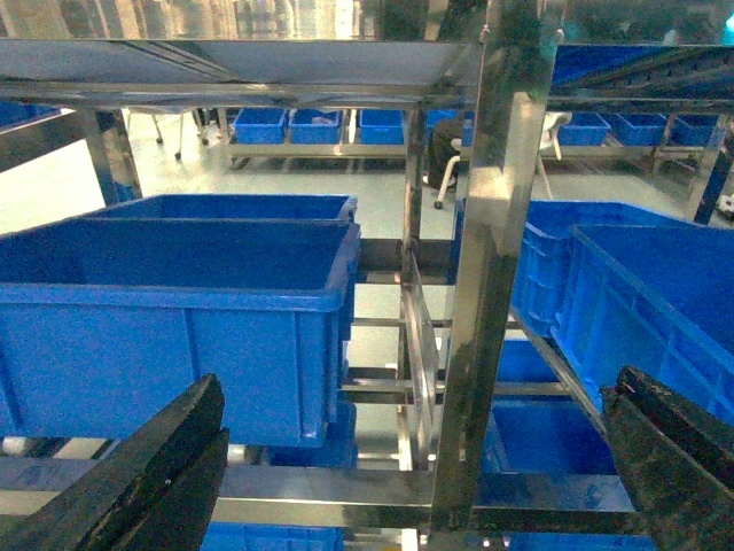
How far does the camera sit from the point at (223, 69) in inches? 15.7
How far does the camera sit from the point at (522, 164) in inches? 10.2
How far does the camera sit from the point at (674, 448) in inches? 3.2
How far does the camera sit from the point at (259, 403) in inches? 17.6
How far does the camera sit from the point at (328, 311) in inches? 15.9
How far does the camera sit from the point at (658, 512) in inches? 3.4
